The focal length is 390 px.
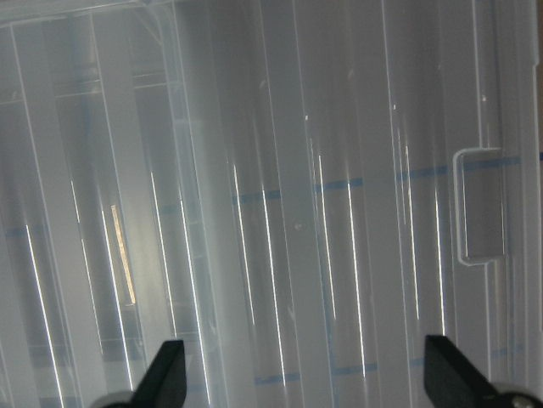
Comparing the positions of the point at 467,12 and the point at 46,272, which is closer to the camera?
the point at 467,12

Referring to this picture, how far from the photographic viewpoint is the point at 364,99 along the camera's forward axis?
18.15 inches

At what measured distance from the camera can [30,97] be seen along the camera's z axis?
46.4 centimetres

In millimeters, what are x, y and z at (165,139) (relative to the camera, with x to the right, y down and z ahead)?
(-129, -76, 469)

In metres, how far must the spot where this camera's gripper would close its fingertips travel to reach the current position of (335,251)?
0.333

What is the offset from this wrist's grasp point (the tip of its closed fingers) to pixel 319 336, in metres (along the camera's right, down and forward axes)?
(0.047, 0.110, 0.342)

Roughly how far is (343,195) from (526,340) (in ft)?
0.989

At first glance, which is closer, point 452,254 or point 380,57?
point 380,57

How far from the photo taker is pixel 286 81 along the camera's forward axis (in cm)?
45.9

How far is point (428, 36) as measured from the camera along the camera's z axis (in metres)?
0.450

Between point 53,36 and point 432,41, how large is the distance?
0.435 metres

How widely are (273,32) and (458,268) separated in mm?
359

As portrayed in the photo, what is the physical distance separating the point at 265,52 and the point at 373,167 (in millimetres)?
185

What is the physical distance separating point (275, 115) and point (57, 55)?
26.2 cm

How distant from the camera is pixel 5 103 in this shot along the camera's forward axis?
46.5cm

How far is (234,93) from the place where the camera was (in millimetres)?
462

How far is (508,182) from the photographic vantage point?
47.1 centimetres

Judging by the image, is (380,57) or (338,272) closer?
(380,57)

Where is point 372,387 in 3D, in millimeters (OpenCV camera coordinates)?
(129, 237, 512)

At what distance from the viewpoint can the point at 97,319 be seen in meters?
0.503

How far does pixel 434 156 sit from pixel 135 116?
1.173 ft

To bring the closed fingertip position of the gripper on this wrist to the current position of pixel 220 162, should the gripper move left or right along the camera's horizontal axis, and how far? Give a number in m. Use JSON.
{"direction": "left", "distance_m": 0.075}

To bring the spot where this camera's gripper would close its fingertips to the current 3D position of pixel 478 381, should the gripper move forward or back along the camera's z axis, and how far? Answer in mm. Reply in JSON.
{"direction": "back", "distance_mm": 48}

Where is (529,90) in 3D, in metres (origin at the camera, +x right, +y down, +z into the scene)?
(0.298, -0.132, 0.456)

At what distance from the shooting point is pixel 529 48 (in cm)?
45.0
